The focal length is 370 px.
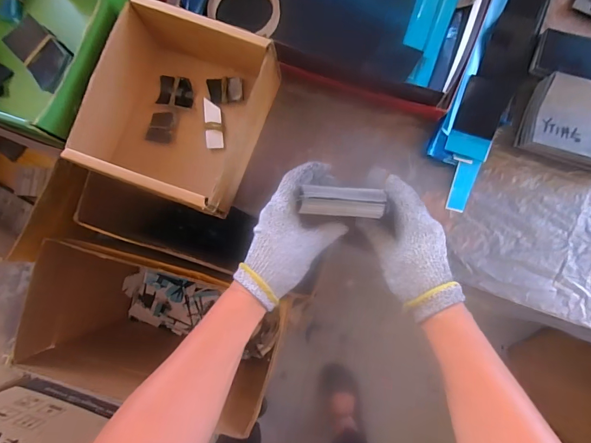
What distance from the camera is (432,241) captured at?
14.21 inches

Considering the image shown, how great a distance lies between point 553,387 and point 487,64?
1.039 meters

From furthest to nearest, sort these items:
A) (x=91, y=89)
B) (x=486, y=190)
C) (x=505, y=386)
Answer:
(x=486, y=190), (x=91, y=89), (x=505, y=386)

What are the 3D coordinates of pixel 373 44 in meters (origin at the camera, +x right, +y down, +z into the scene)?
(0.099, -0.226, 0.476)

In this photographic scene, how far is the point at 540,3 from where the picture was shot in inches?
18.36

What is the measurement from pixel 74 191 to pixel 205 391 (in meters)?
0.628

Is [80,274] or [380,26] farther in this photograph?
[80,274]

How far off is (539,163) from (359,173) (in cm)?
21.4

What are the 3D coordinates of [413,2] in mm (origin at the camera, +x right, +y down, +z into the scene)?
(145, -271, 463)

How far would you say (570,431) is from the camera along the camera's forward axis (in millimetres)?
1052

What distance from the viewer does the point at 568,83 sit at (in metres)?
0.430

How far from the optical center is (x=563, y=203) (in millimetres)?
449

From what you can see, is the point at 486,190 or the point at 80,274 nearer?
the point at 486,190

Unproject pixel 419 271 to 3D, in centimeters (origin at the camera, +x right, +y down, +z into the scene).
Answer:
(11.6, 4.7, 35.1)

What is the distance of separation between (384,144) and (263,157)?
0.155 meters

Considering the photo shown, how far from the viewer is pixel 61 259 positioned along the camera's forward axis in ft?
2.675

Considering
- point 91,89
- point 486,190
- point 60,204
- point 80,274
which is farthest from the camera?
point 80,274

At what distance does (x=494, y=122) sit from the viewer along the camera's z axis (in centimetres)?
44.6

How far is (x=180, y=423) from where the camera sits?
1.037ft

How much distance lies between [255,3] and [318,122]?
0.580 ft

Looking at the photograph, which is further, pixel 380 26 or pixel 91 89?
pixel 380 26

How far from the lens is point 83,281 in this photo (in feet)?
3.013

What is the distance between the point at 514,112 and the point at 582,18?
0.497 ft
